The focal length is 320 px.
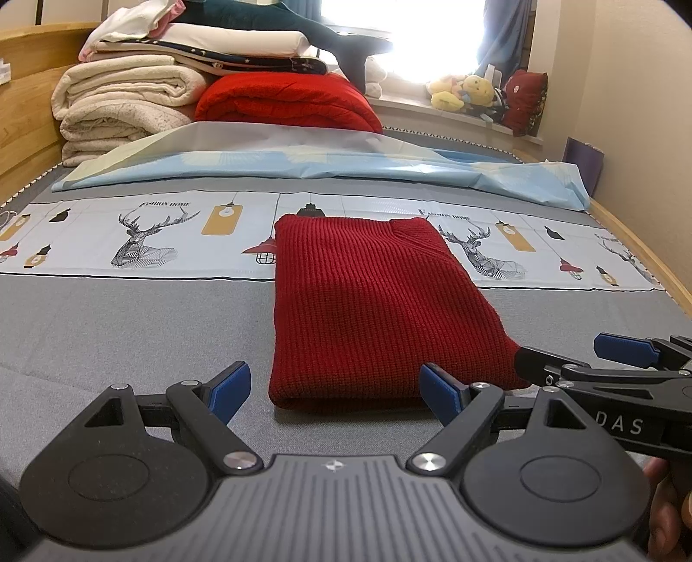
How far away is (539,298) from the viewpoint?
1.511 feet

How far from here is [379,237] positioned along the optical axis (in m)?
0.402

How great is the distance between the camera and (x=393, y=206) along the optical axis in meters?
0.669

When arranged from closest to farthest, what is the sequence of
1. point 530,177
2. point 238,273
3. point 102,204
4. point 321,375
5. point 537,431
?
point 537,431 < point 321,375 < point 238,273 < point 102,204 < point 530,177

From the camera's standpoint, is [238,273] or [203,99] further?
[203,99]

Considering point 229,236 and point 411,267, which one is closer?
point 411,267

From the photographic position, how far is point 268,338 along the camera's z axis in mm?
355

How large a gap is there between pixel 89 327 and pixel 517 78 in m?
1.951

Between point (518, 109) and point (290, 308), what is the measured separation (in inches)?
64.45

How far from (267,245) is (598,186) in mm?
1607

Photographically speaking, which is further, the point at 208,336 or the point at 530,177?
the point at 530,177

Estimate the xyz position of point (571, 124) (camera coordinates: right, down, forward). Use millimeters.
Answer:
(1248, -883, 1202)

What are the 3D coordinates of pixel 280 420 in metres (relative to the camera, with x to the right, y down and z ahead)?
(-0.052, 0.120, 0.277)

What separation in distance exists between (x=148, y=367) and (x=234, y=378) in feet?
0.813

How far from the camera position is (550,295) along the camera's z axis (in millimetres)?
472

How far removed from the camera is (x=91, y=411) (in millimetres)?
69

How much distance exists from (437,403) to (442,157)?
3.315 feet

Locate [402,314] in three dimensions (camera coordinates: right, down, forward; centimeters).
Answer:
(5.8, 2.2, 28.7)

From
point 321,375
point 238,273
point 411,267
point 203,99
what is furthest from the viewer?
point 203,99

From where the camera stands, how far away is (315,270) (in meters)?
0.321

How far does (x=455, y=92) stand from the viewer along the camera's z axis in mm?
1286

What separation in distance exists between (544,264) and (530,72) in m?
1.335

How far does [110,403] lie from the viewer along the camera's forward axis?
7.6cm
